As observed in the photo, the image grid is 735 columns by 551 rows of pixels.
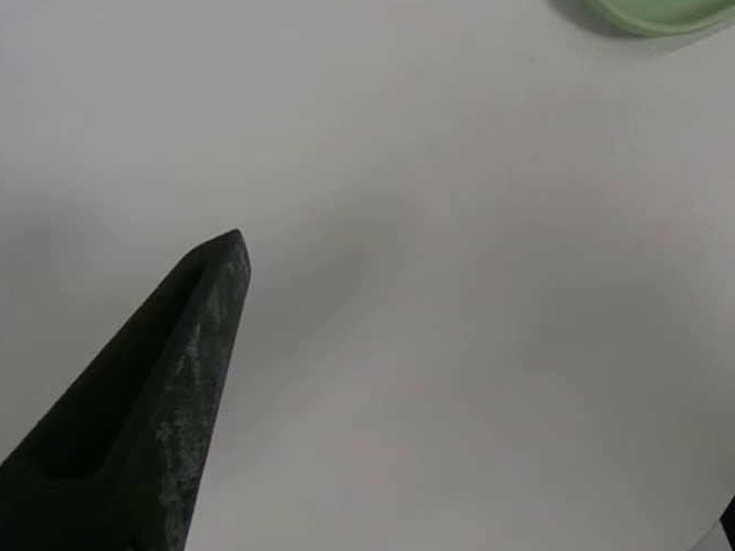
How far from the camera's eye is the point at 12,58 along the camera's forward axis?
0.697 feet

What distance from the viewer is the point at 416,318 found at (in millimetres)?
226

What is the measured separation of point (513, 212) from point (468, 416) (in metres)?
0.067

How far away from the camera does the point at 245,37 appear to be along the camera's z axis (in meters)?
0.215

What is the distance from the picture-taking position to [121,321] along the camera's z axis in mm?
221

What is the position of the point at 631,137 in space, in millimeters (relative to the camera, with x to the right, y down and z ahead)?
(86, -45, 224)

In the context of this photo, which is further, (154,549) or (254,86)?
(254,86)

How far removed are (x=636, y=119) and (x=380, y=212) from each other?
0.290ft

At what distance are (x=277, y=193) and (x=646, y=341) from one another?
12.9 centimetres

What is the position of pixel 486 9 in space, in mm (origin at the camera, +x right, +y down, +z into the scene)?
(37, -82, 218)

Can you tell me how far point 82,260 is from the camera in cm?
21.9

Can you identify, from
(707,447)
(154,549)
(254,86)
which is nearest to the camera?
(154,549)

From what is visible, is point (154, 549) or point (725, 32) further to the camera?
point (725, 32)

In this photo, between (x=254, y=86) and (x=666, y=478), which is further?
(x=666, y=478)

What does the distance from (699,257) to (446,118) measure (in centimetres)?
9.7

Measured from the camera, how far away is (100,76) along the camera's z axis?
8.43 inches

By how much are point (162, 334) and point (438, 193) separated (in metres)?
0.137

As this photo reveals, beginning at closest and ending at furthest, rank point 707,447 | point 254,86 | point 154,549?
point 154,549 < point 254,86 < point 707,447

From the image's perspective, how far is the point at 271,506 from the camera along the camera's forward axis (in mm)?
230

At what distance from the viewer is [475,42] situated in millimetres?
219

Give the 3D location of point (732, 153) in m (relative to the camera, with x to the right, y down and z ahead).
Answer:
(0.122, -0.041, 0.227)

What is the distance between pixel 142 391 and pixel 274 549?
159mm

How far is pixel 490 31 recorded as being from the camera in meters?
0.219
